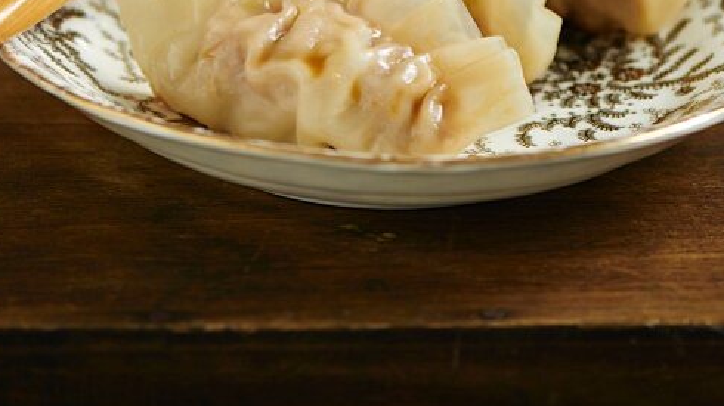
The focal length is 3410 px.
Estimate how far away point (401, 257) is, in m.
0.63
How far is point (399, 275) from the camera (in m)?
0.63
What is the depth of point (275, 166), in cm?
61.2
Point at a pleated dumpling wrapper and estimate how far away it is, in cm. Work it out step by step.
Location: (319, 50)
Endpoints: (121, 12), (528, 93)
Span in the image = √((528 - 121)² + (93 - 12)²) = 415 px
Actual span ≈ 7.7 cm
Depth = focal length · actual span / span in the image = 3410 · 7.7 / 415 = 63.3 cm
